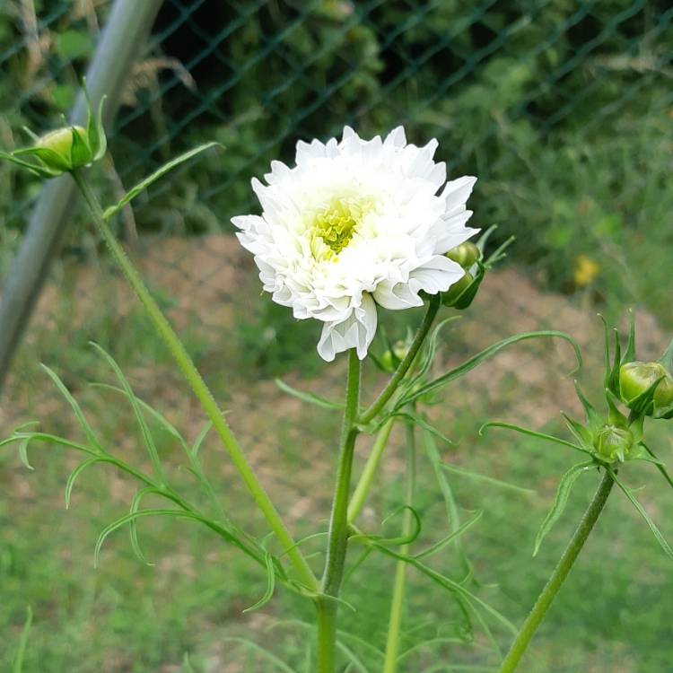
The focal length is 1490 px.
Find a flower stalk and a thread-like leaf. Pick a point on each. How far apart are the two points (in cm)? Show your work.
Flower stalk: pixel (197, 388), depth ≈ 40.7 cm
Thread-like leaf: pixel (485, 356), depth ≈ 39.0 cm
Difference in the image plane ≈ 7.7 cm
Depth difference = 40.7 − 39.0 = 1.7 cm
Distance = √(difference in the image plane² + depth difference²) = √(7.7² + 1.7²) = 7.9 cm
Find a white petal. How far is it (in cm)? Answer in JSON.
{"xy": [350, 332], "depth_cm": 37.7}
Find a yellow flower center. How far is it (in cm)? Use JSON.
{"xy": [336, 226], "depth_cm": 39.4}
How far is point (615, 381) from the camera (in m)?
0.383
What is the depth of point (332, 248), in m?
0.393
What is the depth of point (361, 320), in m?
0.372
